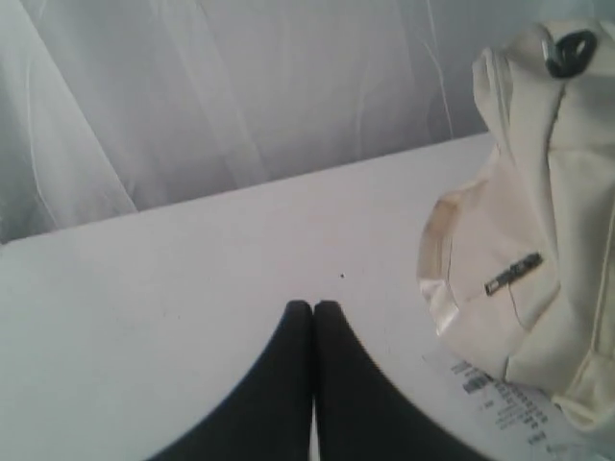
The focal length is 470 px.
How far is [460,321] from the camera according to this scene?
0.926 ft

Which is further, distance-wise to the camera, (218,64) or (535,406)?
(218,64)

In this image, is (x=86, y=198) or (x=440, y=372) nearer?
(x=440, y=372)

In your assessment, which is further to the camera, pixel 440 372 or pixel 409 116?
pixel 409 116

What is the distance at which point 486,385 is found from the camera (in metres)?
0.303

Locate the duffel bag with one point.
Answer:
(538, 221)

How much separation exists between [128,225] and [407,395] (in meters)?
0.569

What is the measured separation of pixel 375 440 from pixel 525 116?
0.221m

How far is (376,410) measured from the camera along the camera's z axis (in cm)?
7.1

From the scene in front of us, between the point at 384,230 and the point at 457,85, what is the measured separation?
30.8cm

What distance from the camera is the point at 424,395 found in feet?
1.021

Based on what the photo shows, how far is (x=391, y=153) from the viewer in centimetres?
76.7

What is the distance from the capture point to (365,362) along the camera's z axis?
3.42 inches

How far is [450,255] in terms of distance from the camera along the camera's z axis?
31.1 centimetres

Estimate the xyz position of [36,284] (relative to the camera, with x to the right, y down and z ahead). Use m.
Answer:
(-0.356, 0.100, 0.629)

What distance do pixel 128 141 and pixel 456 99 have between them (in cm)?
54.3

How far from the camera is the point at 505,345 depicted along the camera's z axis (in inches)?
9.83

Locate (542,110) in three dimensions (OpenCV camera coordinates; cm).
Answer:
(11.8, -4.9, 23.9)

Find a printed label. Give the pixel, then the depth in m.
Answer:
(500, 403), 0.291 m
